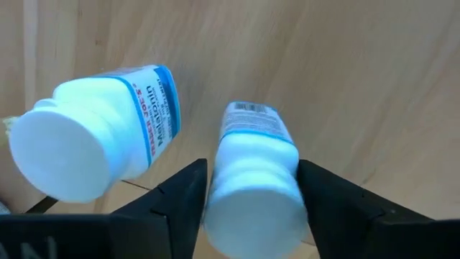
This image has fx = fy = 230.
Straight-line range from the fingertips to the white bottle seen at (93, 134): 0.068 m.
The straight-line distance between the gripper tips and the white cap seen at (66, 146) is 0.076 m.
